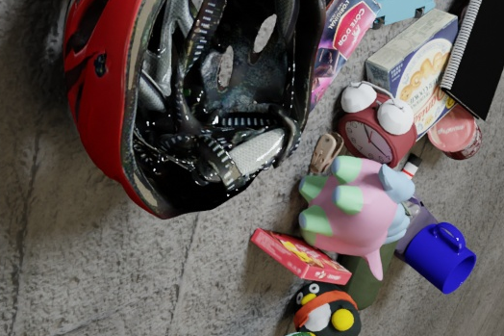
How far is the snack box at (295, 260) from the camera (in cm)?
113.2
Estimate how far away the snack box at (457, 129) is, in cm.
132.6
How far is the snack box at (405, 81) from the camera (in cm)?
115.9
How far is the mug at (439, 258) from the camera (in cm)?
139.9
